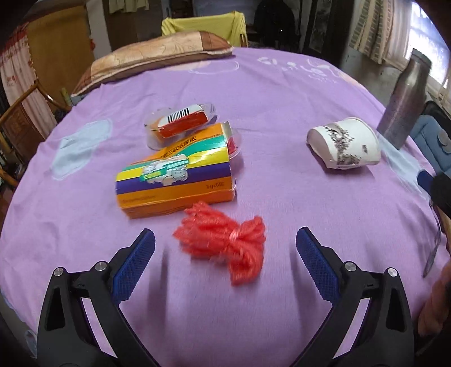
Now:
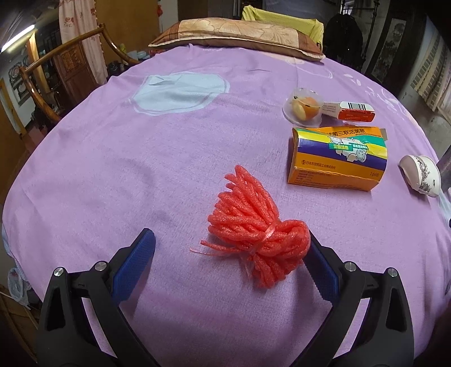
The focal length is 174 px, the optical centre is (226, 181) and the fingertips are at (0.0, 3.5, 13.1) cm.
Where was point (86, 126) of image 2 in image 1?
[28, 198]
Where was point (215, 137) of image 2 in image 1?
[90, 189]
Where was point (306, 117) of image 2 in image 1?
[161, 140]
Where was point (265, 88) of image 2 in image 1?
[143, 117]
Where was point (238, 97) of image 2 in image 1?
[114, 140]
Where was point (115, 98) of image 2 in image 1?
[42, 167]
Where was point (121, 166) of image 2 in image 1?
[46, 228]
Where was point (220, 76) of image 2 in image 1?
[109, 120]
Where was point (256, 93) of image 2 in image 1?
[133, 127]
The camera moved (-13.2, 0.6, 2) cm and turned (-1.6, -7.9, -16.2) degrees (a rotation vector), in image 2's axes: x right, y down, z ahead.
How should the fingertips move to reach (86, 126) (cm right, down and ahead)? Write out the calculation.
Same point in image 1: (28, 198)
Lens distortion: too large to triangulate
Depth ~ 17.7 cm
Right of the camera ~ -19.6 cm
Down from the camera ~ -7.6 cm
From the fingertips = (right, down, depth) - fingertips = (-19.6, -7.6, 17.7) - (0.0, 3.5, 13.1) = (-19.6, -11.1, 4.6) cm
Between the fingers? no
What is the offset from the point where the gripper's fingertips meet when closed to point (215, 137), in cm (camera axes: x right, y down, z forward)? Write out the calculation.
Same point in image 1: (90, 189)
Lens distortion: too large to triangulate
Depth ~ 17.1 cm
Right of the camera = (x - centre x) * depth / focal length = (215 - 226) * 17.1 / 174 = -1.1 cm
Down from the camera = (y - centre y) * depth / focal length = (137 - 181) * 17.1 / 174 = -4.3 cm
From the fingertips = (right, down, depth) - fingertips = (-1.1, -4.3, 17.1) - (0.0, 3.5, 13.1) = (-1.1, -7.8, 4.0) cm
Between the fingers? no
